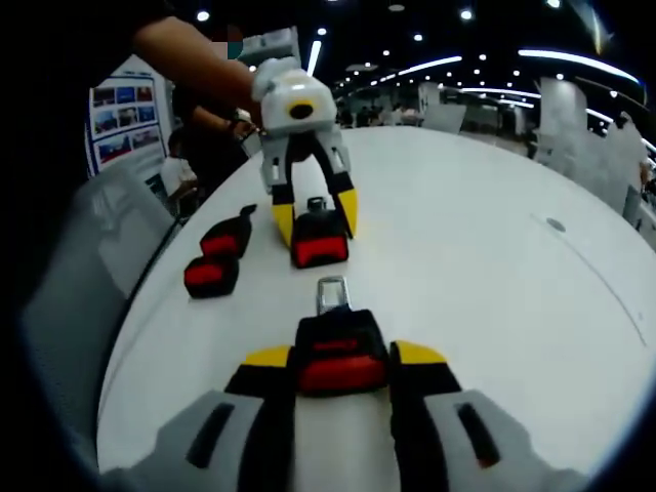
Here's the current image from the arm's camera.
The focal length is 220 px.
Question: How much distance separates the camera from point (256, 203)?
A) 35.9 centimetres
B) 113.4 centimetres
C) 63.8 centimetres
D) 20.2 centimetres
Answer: A

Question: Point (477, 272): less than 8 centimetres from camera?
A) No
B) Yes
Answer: A

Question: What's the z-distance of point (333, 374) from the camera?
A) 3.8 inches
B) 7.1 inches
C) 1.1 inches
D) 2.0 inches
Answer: A

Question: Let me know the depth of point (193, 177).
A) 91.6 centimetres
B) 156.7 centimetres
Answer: B

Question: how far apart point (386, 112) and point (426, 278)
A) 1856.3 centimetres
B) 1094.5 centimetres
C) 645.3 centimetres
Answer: C

